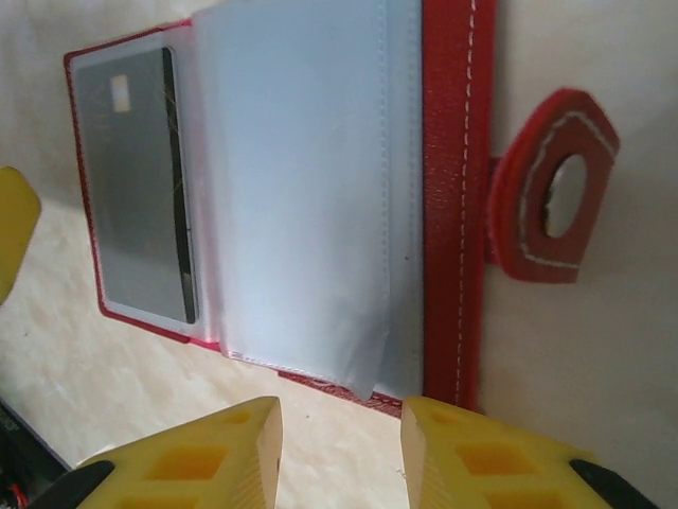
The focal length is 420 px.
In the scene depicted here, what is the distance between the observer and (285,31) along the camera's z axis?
0.101 m

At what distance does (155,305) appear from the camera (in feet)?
0.521

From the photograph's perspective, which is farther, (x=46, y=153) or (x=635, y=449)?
(x=46, y=153)

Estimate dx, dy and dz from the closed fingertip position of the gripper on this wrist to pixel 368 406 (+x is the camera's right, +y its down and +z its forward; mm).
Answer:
(7, 5, 21)

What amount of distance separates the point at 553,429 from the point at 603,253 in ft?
0.127

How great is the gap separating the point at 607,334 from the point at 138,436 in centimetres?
20.4

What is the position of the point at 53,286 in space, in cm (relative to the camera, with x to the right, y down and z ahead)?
(-15.3, 1.5, 22.1)

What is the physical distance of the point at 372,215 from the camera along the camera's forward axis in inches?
3.84

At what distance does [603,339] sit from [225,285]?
102 millimetres

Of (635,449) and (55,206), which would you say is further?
(55,206)

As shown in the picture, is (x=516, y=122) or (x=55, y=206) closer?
(x=516, y=122)

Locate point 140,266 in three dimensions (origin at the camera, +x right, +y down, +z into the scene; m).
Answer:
(-0.076, 0.003, 0.159)

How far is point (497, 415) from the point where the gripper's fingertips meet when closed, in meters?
0.035

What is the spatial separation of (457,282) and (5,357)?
0.339 metres

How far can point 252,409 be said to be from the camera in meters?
0.082

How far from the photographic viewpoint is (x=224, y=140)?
0.119 m

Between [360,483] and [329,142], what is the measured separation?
9.6cm

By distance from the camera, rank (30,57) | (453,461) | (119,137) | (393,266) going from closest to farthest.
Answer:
(453,461) < (393,266) < (119,137) < (30,57)

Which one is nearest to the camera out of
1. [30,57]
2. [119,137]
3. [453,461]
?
[453,461]

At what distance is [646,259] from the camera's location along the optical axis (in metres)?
0.072

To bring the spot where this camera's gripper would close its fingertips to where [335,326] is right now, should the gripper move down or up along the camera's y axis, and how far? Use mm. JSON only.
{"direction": "up", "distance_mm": 18}

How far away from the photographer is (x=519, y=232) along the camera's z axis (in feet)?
0.234

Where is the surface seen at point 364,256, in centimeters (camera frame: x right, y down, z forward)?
(0.6, -0.1, 10.1)

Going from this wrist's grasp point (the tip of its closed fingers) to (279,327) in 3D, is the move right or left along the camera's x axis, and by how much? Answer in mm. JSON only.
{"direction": "left", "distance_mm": 18}

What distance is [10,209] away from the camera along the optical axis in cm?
11.6

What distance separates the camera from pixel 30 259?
23.3 cm

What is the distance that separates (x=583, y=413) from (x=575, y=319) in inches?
0.77
